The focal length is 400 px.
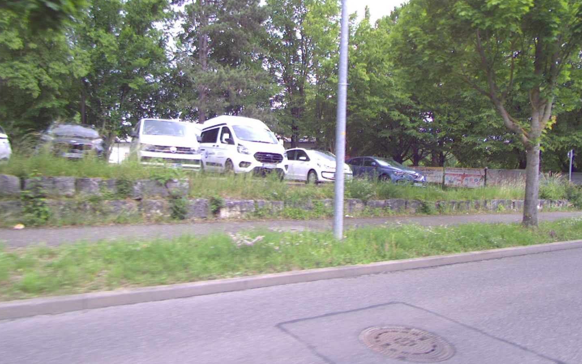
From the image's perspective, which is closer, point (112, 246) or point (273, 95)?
point (112, 246)

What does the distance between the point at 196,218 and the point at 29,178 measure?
3765 mm

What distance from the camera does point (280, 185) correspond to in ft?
38.8

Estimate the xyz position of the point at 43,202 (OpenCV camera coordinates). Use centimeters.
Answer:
(-532, 43, 823)

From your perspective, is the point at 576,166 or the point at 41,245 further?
the point at 576,166

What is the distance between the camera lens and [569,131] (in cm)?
2537

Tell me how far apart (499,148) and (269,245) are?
28.2 m

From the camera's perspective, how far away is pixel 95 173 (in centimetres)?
948

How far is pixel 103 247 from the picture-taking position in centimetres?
578

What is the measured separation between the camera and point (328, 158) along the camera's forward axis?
14.7m

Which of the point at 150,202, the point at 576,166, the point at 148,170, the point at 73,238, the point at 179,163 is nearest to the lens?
the point at 73,238

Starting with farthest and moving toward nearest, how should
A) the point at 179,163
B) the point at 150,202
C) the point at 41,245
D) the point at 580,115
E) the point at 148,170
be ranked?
the point at 580,115 → the point at 179,163 → the point at 148,170 → the point at 150,202 → the point at 41,245

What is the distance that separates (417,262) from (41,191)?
25.9ft

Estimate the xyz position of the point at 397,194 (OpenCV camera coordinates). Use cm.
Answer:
(379, 43, 1462)

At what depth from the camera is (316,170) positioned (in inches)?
561

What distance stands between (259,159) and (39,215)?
248 inches

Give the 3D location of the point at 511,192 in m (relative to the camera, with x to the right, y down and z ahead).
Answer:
(10.05, 0.48, 19.06)

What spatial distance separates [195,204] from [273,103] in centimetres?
2443

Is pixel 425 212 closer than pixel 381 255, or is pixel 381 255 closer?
pixel 381 255

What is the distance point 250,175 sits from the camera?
11774mm

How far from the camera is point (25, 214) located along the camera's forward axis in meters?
7.86

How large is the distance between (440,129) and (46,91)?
84.4 ft

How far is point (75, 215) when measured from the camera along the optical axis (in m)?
8.35
